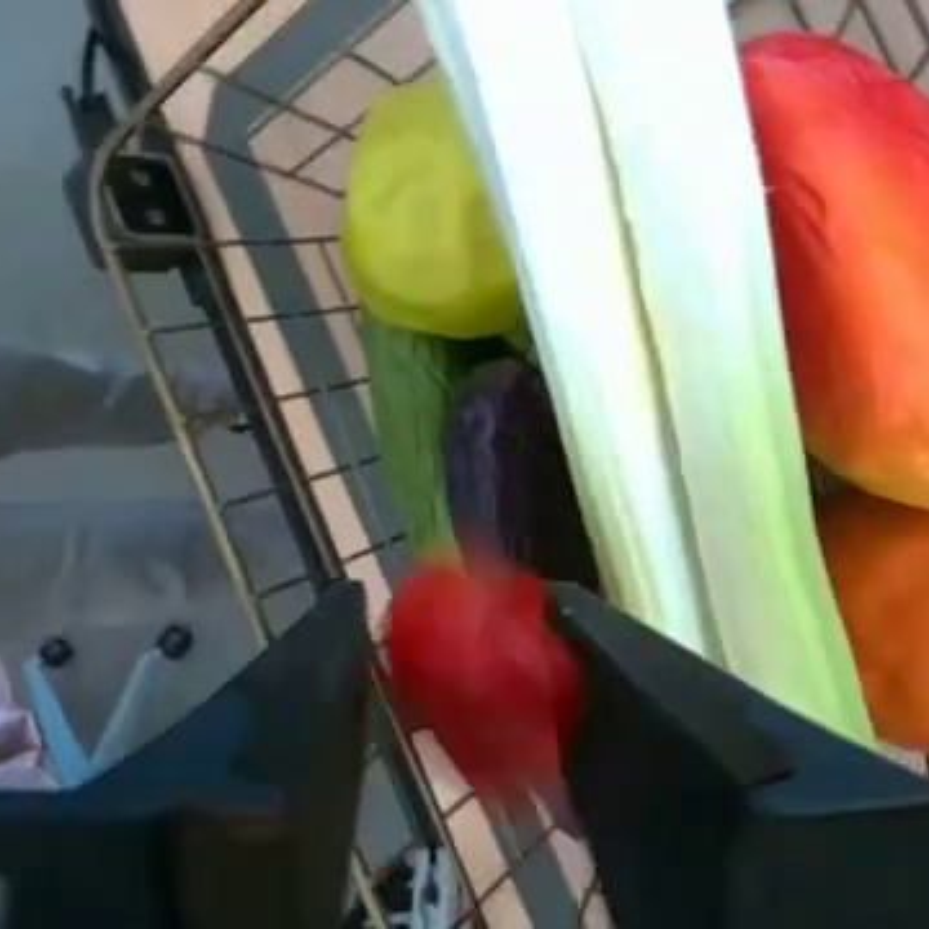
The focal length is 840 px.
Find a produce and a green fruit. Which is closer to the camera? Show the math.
Produce: at (917, 349), depth ≈ 16.6 cm
Green fruit: at (429, 261), depth ≈ 23.1 cm
Compare the depths: 16.6 < 23.1
Answer: produce
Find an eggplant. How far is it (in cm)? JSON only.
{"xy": [514, 514], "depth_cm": 20.6}
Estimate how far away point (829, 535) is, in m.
0.22
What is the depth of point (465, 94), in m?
0.15
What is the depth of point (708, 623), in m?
0.15
